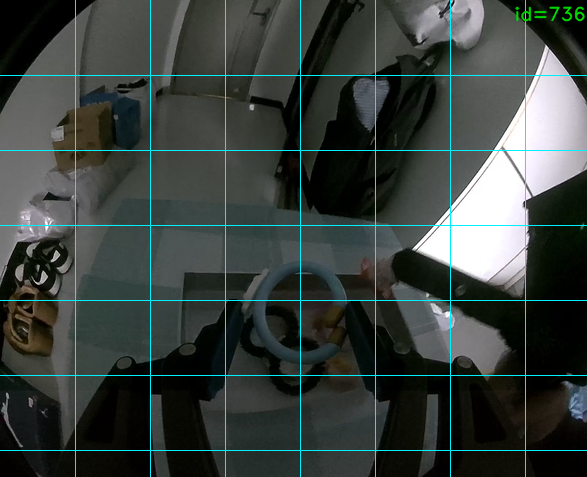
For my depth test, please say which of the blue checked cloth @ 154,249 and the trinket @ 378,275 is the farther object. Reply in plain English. The blue checked cloth lies farther out.
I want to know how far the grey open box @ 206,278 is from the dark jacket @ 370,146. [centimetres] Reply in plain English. Estimated: 41.2 cm.
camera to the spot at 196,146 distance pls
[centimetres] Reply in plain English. I'd say 104.9 cm.
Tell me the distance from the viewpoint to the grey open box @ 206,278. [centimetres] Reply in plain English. Approximately 14.8 cm.
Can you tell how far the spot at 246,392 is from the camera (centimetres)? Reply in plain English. Roughly 14.8 cm.
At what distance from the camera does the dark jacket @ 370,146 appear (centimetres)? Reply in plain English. Roughly 41.0 cm from the viewpoint.
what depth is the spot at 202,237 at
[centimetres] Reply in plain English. About 23.2 cm.
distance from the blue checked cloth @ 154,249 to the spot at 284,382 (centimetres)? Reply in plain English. Estimated: 17.6 cm.
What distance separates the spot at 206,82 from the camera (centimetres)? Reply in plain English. It's roughly 157.0 cm from the lens.
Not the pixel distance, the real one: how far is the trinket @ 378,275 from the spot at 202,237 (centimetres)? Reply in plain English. Just about 18.6 cm.
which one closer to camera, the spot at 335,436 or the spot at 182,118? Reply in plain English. It's the spot at 335,436.
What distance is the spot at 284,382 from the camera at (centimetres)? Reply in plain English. 15.9 cm.
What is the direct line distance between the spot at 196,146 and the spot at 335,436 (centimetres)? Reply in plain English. Approximately 128.3 cm.
